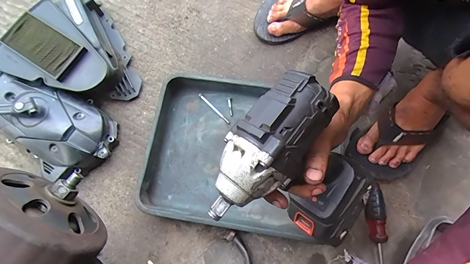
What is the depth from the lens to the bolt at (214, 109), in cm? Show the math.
Edge pixels: (198, 93), (229, 124)
True span across the view ≈ 9.1 cm
Span in the image = √((229 − 198)² + (124 − 93)²) = 44 px
Focal length ≈ 250 px
Distance = focal length × true span / span in the image = 250 × 9.1 / 44 = 51.7 cm
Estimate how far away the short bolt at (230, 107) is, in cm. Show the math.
Edge pixels: (229, 97), (231, 116)
True span across the view ≈ 4.0 cm
Span in the image = √((231 − 229)² + (116 − 97)²) = 19 px
Distance = focal length × true span / span in the image = 250 × 4.0 / 19 = 52.6 cm
